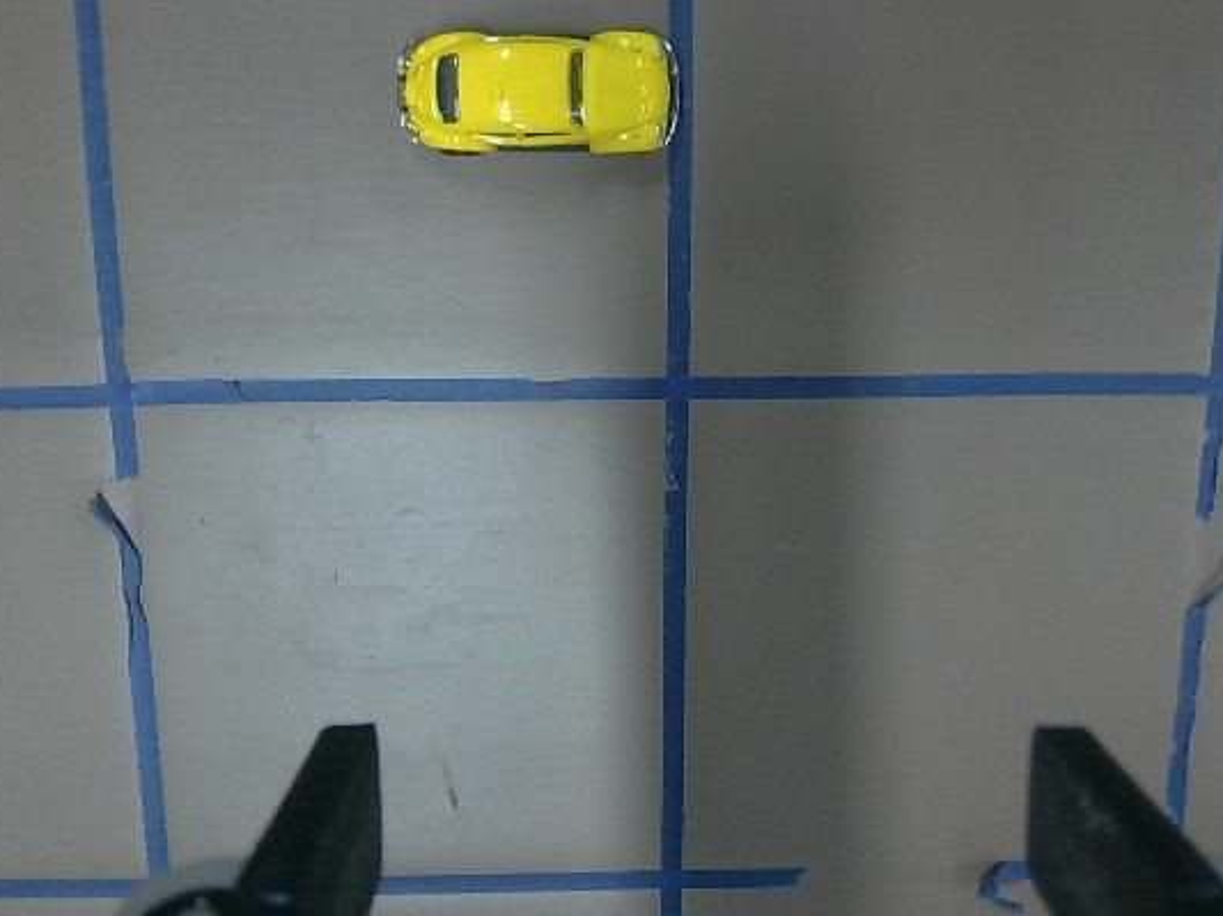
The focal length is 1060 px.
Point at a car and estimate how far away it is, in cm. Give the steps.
Location: (540, 92)
Opposite edges: (398, 92), (682, 92)
Size in pixels = 682 - 398 = 284 px
Physical size ~ 11.5 cm
Distance from the camera = focal length * physical size / size in pixels = 1060 * 11.5 / 284 = 42.9 cm
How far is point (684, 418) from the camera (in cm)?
46.9
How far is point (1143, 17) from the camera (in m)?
0.446
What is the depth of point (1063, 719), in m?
0.502
